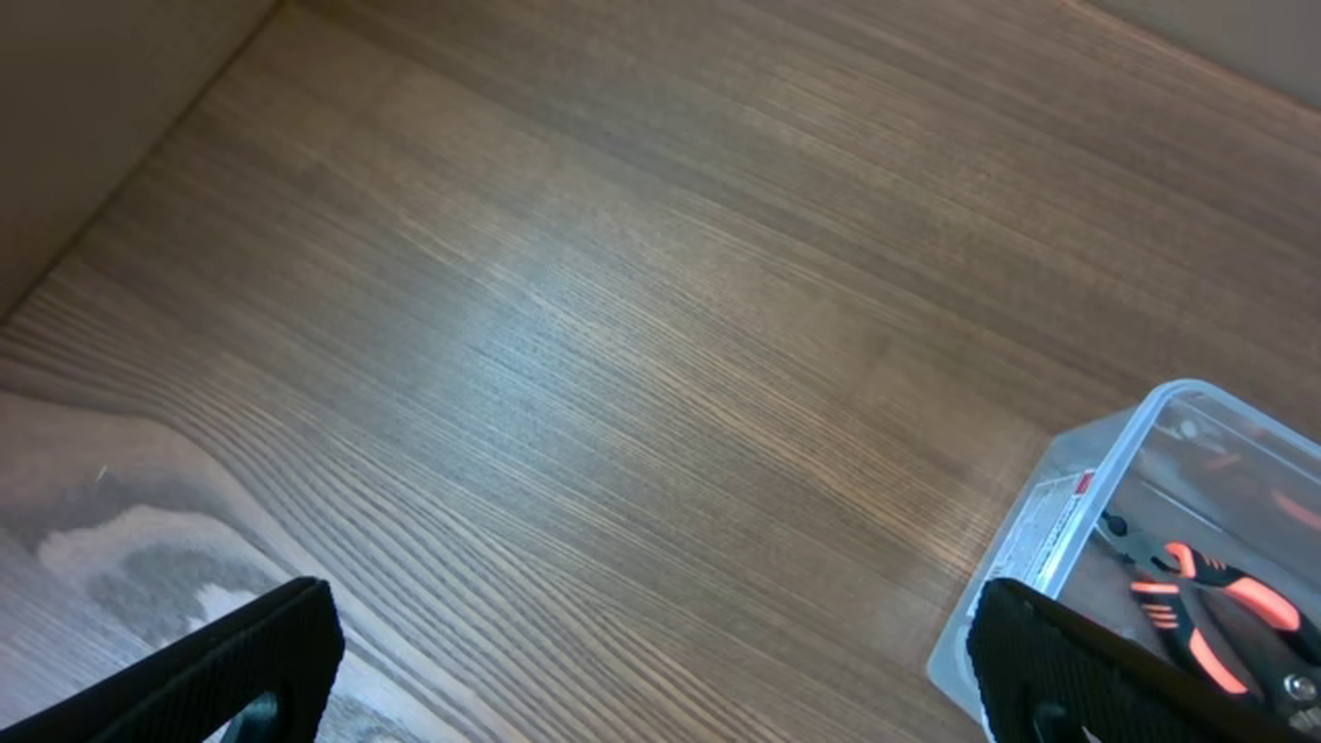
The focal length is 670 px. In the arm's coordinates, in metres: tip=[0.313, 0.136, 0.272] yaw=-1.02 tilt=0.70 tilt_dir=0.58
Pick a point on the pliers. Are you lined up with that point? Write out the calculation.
Pliers: at (1171, 568)
Going straight down, the gripper lands at: (670, 557)
Offset right in the picture ~ 0.274 m
Offset up in the picture ~ -0.004 m
Picture right, in the arm's axes = (cos(yaw), sin(yaw)) = (cos(-1.02), sin(-1.02)) = (0.523, -0.852)
Picture up, in the arm's axes = (-sin(yaw), cos(yaw)) = (0.852, 0.523)
Move = offset right * picture right + offset up * picture up = 0.274 * (0.523, -0.852) + (-0.004) * (0.852, 0.523) = (0.140, -0.236) m
Target = tip + move = (0.313, 0.136) + (0.140, -0.236) = (0.453, -0.100) m
Length of the move = sqrt(0.140**2 + (-0.236)**2) = 0.274 m
Lined up (within 0.02 m)? 0.274 >= 0.02, so no
